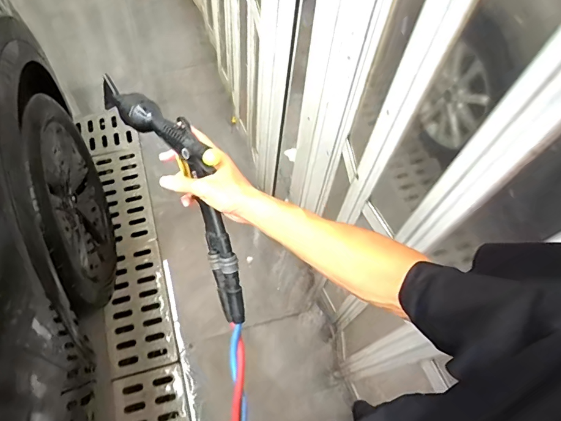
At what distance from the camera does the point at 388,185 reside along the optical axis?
181.5 centimetres

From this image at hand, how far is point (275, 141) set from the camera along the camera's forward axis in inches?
51.06

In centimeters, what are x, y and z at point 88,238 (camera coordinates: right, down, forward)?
(-67.7, 10.0, 134.1)

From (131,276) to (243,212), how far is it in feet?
3.960

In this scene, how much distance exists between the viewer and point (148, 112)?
579 mm

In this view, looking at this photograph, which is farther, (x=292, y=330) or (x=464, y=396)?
(x=292, y=330)

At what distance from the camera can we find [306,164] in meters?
1.260

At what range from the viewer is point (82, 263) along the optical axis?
47.32 inches

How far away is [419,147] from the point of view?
172.8 centimetres

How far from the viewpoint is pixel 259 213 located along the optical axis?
1.665ft

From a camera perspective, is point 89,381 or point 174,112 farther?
point 174,112

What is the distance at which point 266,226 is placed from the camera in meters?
0.510

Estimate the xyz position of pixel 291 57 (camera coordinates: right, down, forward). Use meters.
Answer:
(0.026, -0.388, 1.010)

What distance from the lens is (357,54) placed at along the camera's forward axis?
79.9 centimetres

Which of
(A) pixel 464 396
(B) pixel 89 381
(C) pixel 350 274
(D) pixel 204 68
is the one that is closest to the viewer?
(A) pixel 464 396

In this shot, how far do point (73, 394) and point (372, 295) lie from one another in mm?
1091

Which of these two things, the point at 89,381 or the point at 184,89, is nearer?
the point at 89,381

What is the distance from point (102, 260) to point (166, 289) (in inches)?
10.97

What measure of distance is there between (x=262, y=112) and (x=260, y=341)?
0.890m

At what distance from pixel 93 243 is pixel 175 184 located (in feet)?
3.340

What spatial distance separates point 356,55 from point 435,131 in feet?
3.916

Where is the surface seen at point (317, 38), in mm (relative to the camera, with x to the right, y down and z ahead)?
(81, -384, 891)

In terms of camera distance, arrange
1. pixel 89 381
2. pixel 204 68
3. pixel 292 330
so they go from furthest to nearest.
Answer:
1. pixel 204 68
2. pixel 292 330
3. pixel 89 381
